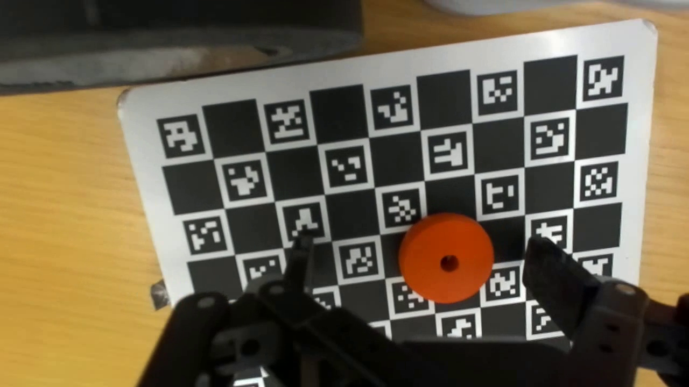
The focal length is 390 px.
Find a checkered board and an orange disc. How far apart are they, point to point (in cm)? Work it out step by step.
Checkered board: pixel (344, 209), depth ~ 15.9 cm
Orange disc: pixel (446, 258), depth ~ 16.4 cm
Gap across the image ~ 4.7 cm
Depth gap = 16.4 - 15.9 = 0.5 cm
Total distance = sqrt(gap across the image**2 + depth gap**2) = sqrt(4.7**2 + 0.5**2) = 4.7 cm
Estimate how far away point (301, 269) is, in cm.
12.8
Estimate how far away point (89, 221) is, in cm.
17.8
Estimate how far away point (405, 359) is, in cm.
7.9
